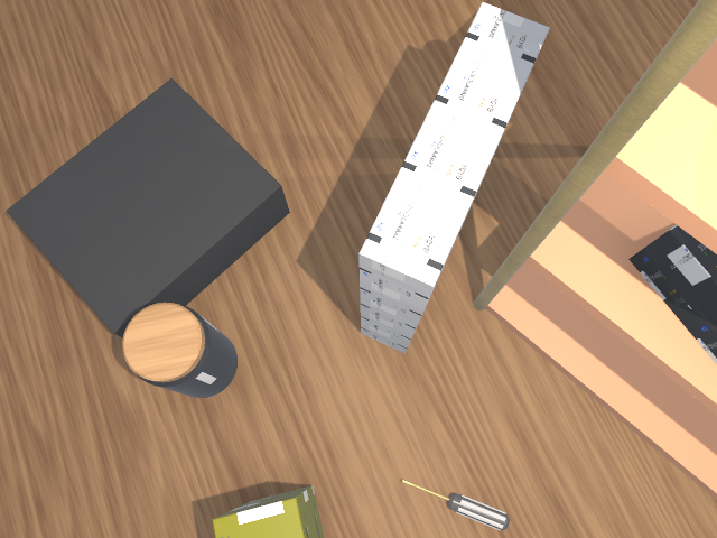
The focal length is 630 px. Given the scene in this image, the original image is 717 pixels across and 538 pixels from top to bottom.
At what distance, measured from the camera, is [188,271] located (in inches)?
24.50

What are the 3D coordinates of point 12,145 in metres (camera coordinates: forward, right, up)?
(0.737, -0.405, 0.145)

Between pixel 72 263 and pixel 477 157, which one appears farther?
pixel 72 263

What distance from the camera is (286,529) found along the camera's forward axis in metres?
0.468

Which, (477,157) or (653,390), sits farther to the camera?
(653,390)

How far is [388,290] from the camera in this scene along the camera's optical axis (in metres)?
0.451

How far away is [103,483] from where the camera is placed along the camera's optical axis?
24.91 inches

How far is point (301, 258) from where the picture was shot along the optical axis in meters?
0.696

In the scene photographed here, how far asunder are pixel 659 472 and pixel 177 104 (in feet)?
2.035

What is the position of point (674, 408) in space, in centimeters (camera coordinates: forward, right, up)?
(63.1, 31.7, -14.0)

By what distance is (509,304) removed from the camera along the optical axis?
662mm

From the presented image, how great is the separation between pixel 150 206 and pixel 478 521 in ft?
1.471

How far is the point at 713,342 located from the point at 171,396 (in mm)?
500

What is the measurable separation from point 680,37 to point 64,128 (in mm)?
694

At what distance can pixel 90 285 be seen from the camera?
0.609 metres

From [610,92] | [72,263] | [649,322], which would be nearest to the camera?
[649,322]

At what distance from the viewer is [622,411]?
63.1cm

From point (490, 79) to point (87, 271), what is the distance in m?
0.420

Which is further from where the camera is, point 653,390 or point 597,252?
point 653,390

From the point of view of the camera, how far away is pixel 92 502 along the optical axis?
0.628 metres

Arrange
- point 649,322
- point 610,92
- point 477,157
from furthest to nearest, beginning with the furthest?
1. point 610,92
2. point 649,322
3. point 477,157

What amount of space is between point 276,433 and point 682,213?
1.486 ft

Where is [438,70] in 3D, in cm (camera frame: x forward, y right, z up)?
(76.0, 9.7, 24.0)
